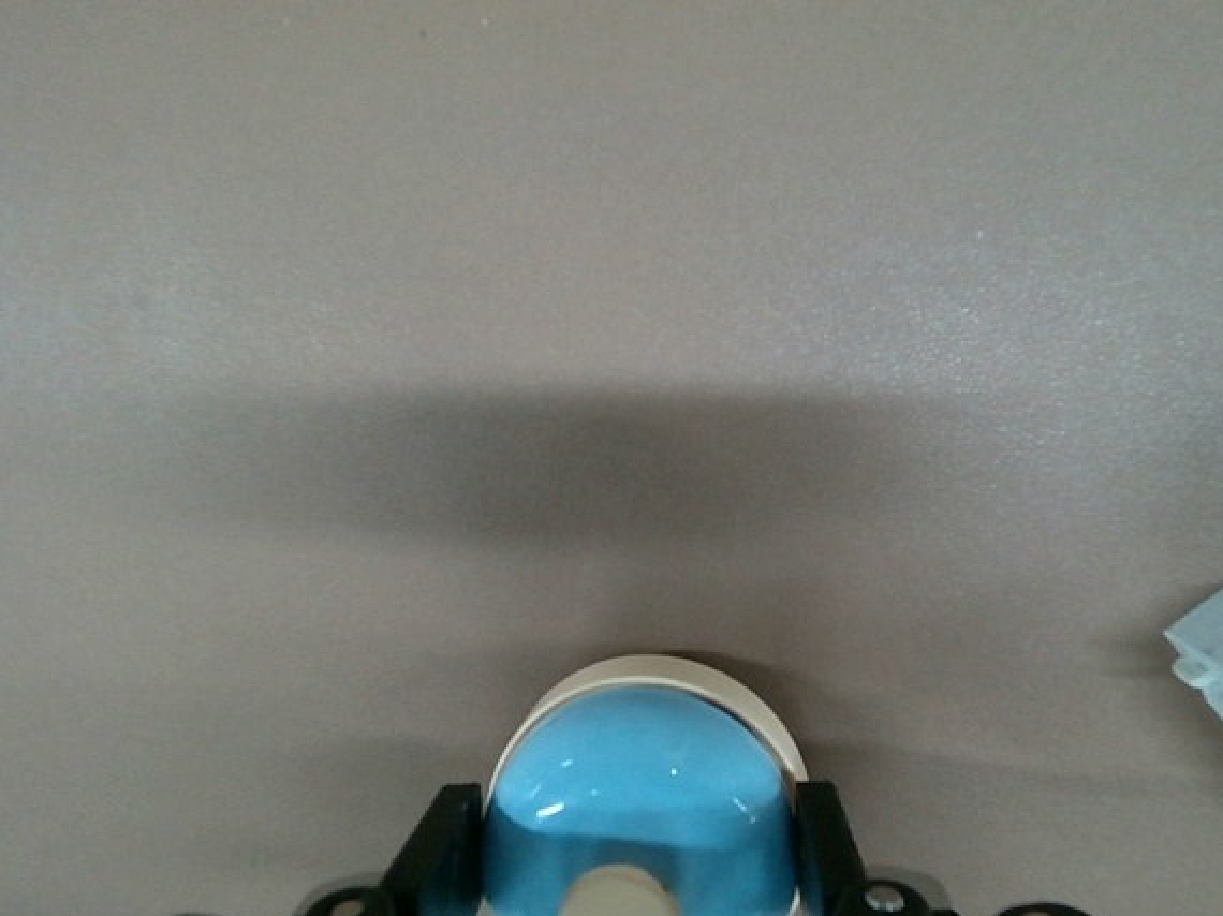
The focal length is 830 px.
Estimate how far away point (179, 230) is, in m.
0.174
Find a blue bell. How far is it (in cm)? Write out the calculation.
Pixel: (636, 869)
Edges: (485, 827), (791, 848)
Apparent size = sqrt((791 - 485)**2 + (848 - 827)**2) = 307 px
Physical size ~ 5.3 cm
Depth = focal length * physical size / apparent size = 830 * 5.3 / 307 = 14.3 cm
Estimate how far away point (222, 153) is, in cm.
17.1
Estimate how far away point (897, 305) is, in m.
0.157
